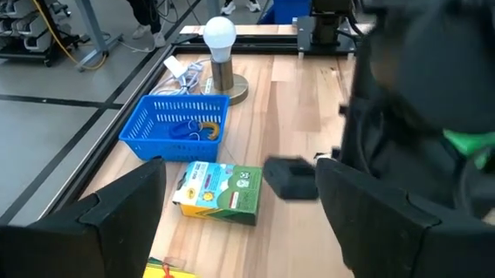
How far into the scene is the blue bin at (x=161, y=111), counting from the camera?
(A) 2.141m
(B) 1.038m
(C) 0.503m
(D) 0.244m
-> C
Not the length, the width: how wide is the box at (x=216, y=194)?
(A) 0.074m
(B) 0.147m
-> A
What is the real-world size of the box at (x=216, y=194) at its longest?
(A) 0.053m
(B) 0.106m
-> B
